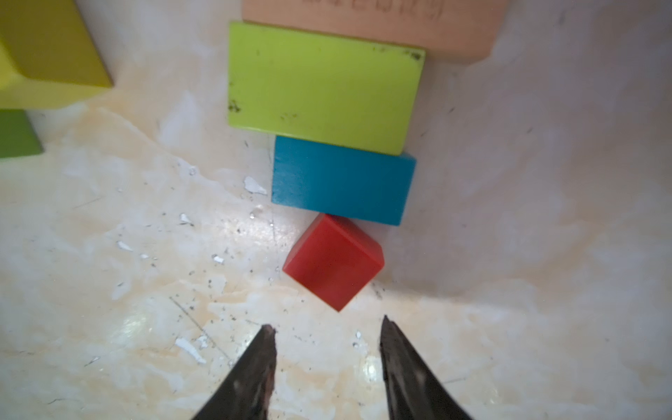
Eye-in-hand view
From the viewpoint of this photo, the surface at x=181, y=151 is 4 inches away.
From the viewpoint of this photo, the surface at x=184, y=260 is 5 inches away.
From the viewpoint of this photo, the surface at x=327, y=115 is 3 inches away.
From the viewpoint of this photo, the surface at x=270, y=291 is 5 inches away.
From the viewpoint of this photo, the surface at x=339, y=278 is 4 inches away.
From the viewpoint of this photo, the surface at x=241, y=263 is 5 inches away.
